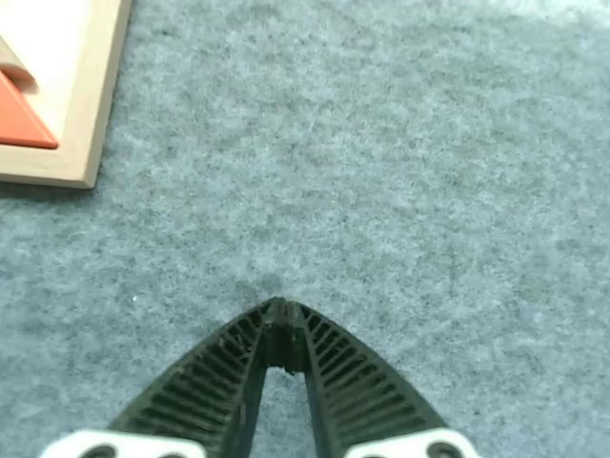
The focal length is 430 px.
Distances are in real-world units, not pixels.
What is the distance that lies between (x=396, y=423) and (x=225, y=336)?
4.6 cm

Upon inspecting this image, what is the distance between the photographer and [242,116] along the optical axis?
0.510 ft

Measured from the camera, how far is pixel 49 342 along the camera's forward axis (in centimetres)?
13.4

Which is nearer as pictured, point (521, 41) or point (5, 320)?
point (5, 320)

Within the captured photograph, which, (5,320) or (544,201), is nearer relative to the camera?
(5,320)

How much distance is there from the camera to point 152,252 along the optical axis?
142mm

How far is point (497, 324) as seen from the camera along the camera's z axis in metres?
0.15

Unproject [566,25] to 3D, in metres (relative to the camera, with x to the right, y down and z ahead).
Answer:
(0.103, -0.084, 0.176)

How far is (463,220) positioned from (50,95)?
0.492 feet

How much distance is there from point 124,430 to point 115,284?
7.2cm

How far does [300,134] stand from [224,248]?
4.9cm

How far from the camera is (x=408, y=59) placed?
0.17 meters

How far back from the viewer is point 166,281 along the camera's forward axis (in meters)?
0.14

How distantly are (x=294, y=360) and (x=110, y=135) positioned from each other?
101 millimetres

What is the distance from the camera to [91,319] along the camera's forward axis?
0.14 metres

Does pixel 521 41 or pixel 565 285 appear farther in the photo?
pixel 521 41

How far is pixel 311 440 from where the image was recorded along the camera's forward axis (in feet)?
0.44

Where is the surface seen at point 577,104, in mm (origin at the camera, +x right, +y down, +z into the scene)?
(102, -49, 168)

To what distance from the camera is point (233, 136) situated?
154 mm

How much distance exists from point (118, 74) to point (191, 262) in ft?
0.24

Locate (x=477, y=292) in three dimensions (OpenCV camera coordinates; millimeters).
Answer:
(55, 22, 149)
